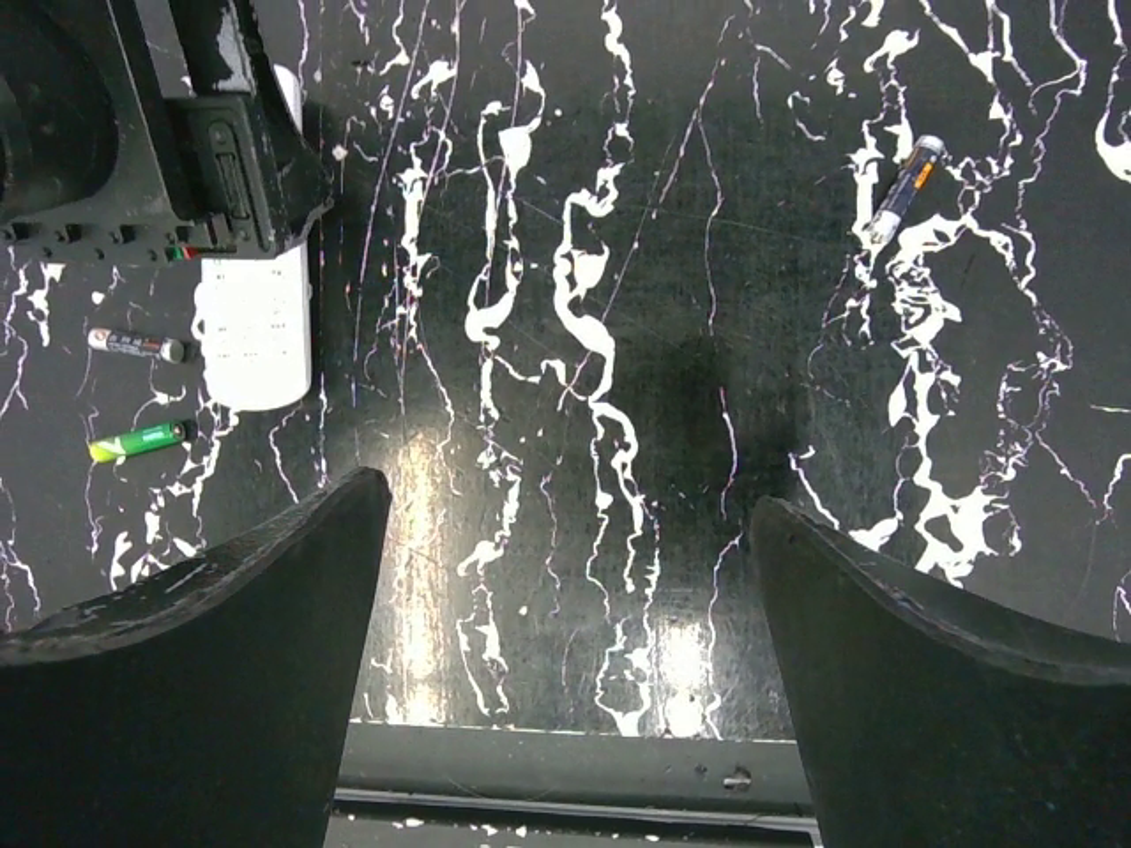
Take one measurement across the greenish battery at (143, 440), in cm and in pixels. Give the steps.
Real size ≈ 4.6 cm
Opposite edges: (92, 454), (184, 430)
Size in the image = √((184 − 92)² + (454 − 430)²) = 95 px
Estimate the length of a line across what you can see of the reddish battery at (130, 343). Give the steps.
Real size ≈ 4.8 cm
Opposite edges: (88, 336), (191, 354)
Size in the image = √((191 − 88)² + (354 − 336)²) = 105 px
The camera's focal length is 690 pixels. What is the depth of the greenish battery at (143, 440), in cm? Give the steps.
Depth = focal length × real size / size in the image = 690 × 4.6 / 95 = 33.4 cm
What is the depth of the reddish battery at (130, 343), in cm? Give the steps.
Depth = focal length × real size / size in the image = 690 × 4.8 / 105 = 31.5 cm
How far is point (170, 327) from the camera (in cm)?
32.0
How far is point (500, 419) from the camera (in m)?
0.30
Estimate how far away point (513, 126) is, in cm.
29.7
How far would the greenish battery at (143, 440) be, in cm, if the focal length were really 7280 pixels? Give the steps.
Depth = focal length × real size / size in the image = 7280 × 4.6 / 95 = 352.5 cm
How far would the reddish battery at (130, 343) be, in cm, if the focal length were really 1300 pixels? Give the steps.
Depth = focal length × real size / size in the image = 1300 × 4.8 / 105 = 59.4 cm
